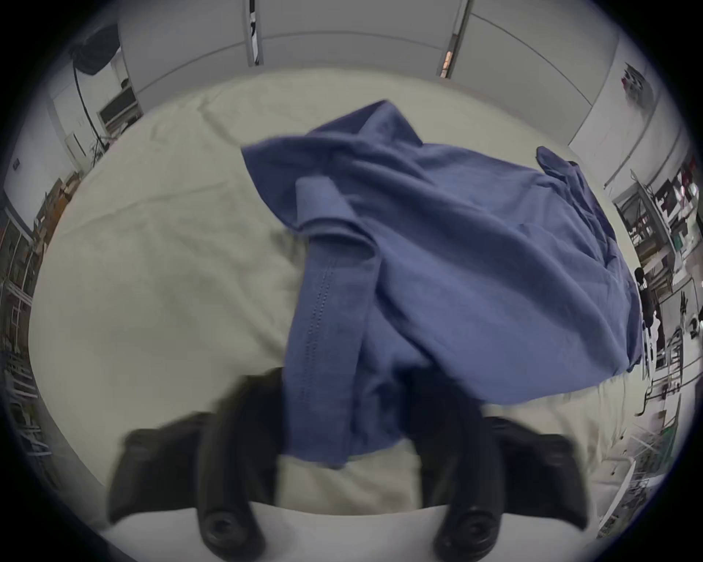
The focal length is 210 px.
Q: Now find how far the spot at (396, 288) is from the spot at (398, 127). Use centimeters.
A: 18.1 cm.
Q: What is the Euclidean distance between the spot at (513, 163) and the spot at (296, 249)? Use centimeters.
A: 30.3 cm.
Q: Which one is farther, camera-wise: the spot at (418, 368) or the spot at (513, 163)?
A: The spot at (513, 163).
Q: Find the depth of the spot at (398, 127). Use centimeters.
A: 18.3 cm.
Q: Please compare the spot at (396, 288) and the spot at (346, 343) and say which is nearer to the camera.
A: The spot at (346, 343).
